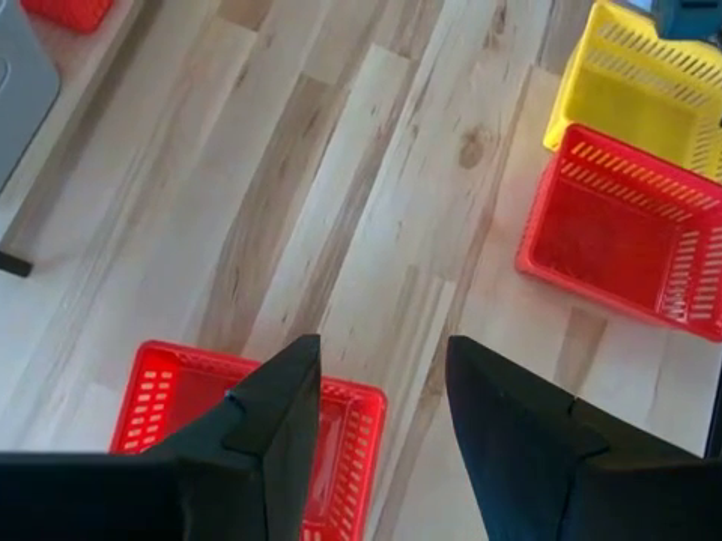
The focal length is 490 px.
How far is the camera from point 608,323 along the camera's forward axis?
39.3 centimetres

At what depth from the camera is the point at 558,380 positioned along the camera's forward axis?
1.240 ft

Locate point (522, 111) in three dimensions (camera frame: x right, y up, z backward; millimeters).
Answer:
(137, 135, -418)

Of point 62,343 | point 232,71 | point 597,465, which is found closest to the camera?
point 597,465

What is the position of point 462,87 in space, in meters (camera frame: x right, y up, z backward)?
(0.085, 0.154, -0.414)

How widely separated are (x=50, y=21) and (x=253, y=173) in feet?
0.55

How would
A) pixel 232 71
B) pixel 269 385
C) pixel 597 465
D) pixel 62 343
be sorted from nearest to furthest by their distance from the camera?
pixel 597 465 → pixel 269 385 → pixel 62 343 → pixel 232 71

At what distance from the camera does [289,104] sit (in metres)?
0.39

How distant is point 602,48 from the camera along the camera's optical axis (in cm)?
41.1

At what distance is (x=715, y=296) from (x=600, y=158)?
12.8 centimetres

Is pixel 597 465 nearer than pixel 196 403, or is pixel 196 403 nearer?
pixel 597 465

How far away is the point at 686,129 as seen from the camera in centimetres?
44.0

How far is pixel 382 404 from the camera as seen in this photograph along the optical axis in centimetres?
29.2

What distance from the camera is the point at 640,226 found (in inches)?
15.98

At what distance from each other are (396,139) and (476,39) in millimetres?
122

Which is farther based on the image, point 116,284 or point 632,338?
point 632,338

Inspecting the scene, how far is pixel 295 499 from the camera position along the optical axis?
76 millimetres

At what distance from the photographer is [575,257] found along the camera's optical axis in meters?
0.40

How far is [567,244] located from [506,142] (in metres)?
0.10

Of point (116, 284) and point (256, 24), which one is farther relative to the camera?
point (256, 24)

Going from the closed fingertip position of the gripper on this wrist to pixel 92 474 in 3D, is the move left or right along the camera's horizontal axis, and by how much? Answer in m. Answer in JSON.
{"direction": "left", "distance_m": 0.026}

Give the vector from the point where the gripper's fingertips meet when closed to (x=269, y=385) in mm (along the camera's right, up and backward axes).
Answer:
(-22, 2, 32)

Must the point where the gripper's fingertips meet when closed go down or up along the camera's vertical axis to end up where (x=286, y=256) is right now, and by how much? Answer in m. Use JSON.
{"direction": "up", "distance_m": 0.031}

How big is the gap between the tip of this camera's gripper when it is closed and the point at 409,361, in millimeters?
260

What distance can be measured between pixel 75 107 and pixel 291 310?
0.20m

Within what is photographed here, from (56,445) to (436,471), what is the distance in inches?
10.35

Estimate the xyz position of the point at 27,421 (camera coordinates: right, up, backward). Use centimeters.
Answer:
(-22.4, -10.1, -31.7)
